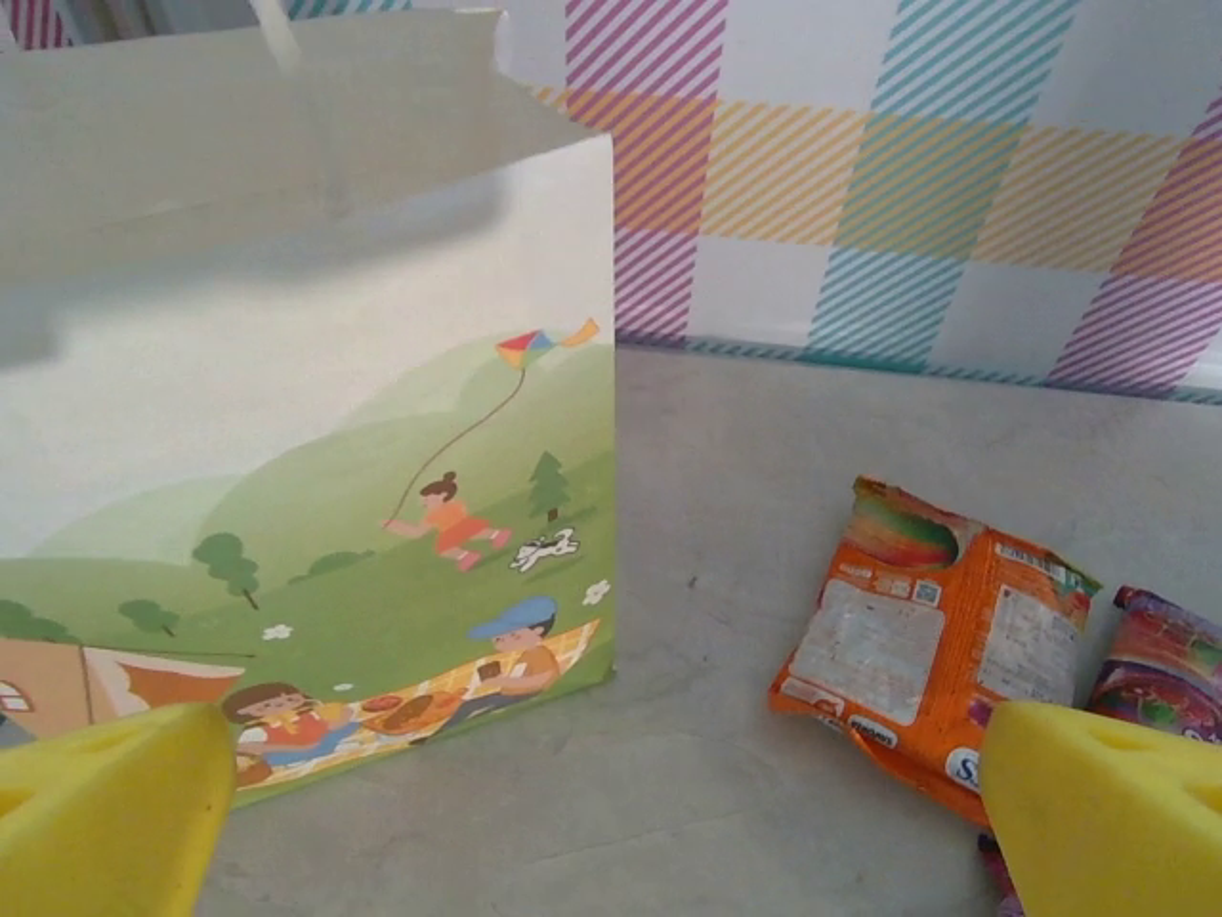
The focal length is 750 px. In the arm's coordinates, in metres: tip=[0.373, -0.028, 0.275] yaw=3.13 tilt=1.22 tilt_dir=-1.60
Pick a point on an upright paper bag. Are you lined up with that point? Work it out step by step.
Upright paper bag: at (308, 383)
Spot straight below the gripper: below the image
Gap right in the image ≈ -0.069 m
Gap up in the image ≈ 0.099 m
Image right, in the arm's axes = (cos(yaw), sin(yaw)) = (cos(3.13), sin(3.13)) = (-1.000, 0.012)
Image up, in the arm's axes = (-sin(yaw), cos(yaw)) = (-0.012, -1.000)
Move = gap right × image right + gap up × image up = -0.069 × (-1.000, 0.012) + 0.099 × (-0.012, -1.000) = (0.068, -0.100) m
New position = tip + move = (0.373, -0.028) + (0.068, -0.100) = (0.441, -0.128) m
Distance to move = √(0.068² + (-0.100)²) = 0.121 m
Lined up (within 0.02 m)? 0.121 ≥ 0.02, so no
